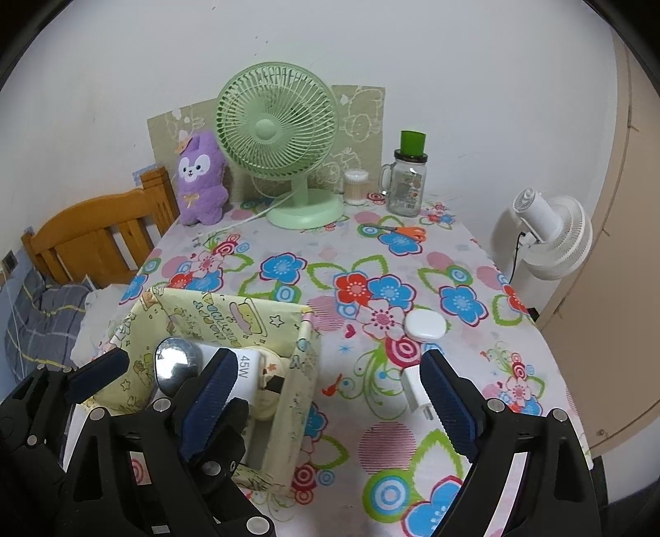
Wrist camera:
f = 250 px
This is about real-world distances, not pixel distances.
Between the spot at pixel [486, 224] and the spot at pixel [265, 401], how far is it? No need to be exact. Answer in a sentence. I get 83 cm.
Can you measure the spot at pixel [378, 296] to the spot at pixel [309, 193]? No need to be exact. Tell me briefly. Estimated: 33 cm.
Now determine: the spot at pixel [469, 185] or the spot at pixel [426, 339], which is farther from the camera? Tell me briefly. The spot at pixel [469, 185], I'd say.
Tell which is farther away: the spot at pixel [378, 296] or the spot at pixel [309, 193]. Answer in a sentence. The spot at pixel [309, 193] sits farther back.
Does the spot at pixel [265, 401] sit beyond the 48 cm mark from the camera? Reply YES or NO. NO
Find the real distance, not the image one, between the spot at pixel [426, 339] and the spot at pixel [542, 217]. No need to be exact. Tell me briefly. About 57 cm apart.
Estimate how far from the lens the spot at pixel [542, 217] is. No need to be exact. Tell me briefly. Roughly 50 cm from the viewpoint.
